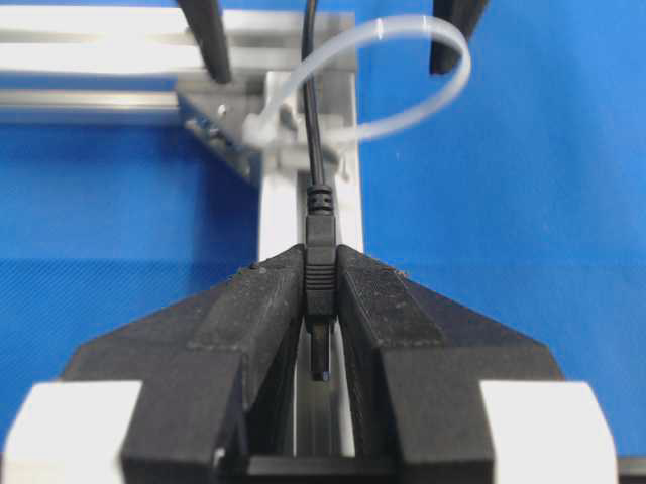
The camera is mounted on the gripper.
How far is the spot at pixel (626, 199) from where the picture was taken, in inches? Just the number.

8.7

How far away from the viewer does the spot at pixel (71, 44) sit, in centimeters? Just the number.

20.5

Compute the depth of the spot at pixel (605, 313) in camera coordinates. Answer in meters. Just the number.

0.198

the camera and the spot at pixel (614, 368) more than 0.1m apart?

yes

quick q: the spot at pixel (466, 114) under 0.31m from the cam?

yes

